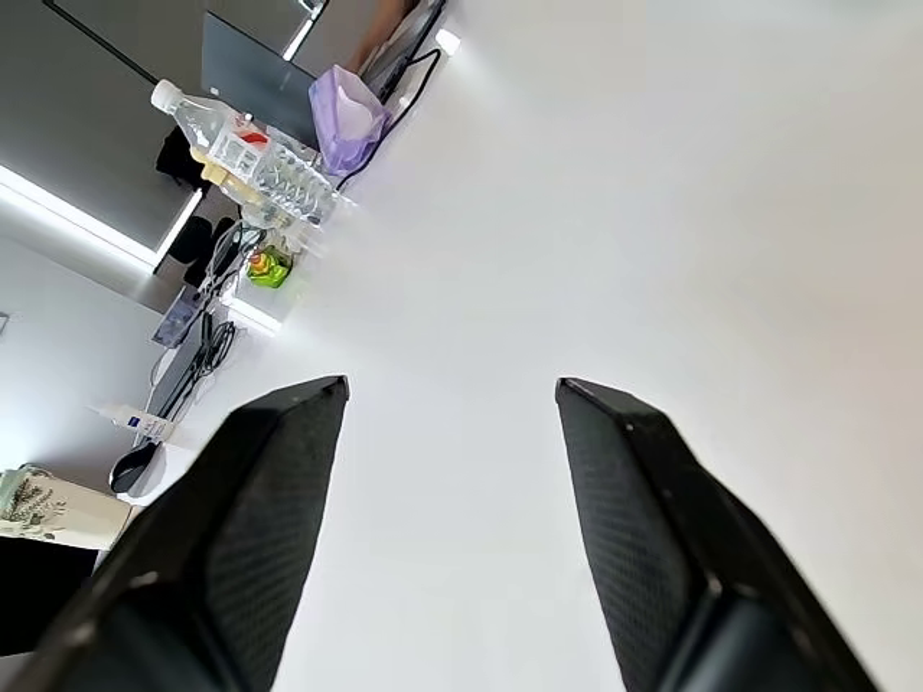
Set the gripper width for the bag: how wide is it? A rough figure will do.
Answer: approx. 119 millimeters
